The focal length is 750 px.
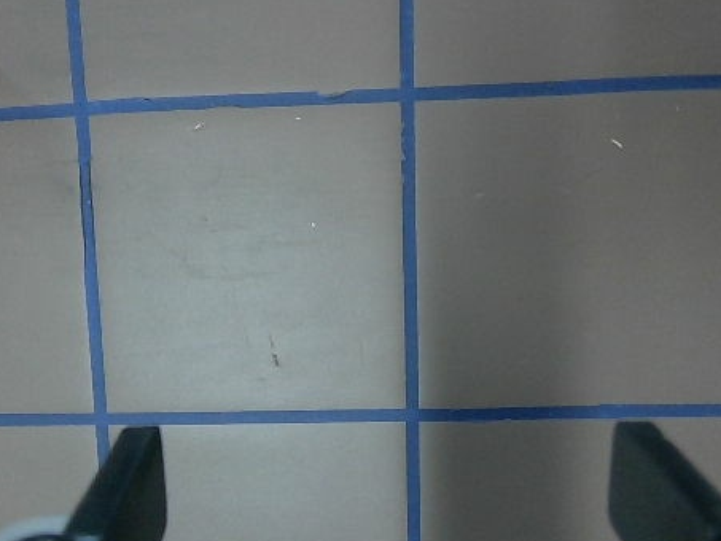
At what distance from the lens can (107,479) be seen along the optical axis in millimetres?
120

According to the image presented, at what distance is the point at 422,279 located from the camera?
1.796 ft

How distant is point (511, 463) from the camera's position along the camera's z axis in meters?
0.565

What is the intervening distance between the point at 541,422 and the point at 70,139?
1.333 ft

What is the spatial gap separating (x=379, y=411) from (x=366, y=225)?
14.0 centimetres

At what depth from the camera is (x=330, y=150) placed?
1.757ft

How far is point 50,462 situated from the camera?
1.880 ft

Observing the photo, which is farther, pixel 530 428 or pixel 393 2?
pixel 530 428

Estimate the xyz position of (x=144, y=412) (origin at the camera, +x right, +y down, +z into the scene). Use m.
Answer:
(-0.166, 0.109, 0.566)

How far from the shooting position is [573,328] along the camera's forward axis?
550mm

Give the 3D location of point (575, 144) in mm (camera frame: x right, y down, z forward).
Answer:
(152, -90, 532)

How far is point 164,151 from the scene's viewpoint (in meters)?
0.538

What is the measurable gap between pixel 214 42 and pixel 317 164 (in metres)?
0.114

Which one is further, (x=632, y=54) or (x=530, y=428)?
(x=530, y=428)

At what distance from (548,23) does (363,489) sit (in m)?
0.366

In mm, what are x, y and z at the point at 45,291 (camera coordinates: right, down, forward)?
(-238, 16, 554)

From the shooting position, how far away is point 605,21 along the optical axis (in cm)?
52.0

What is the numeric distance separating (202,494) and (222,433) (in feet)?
0.168

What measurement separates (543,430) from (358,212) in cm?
21.3

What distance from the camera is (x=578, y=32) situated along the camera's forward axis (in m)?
0.521

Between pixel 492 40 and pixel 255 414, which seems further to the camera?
pixel 255 414
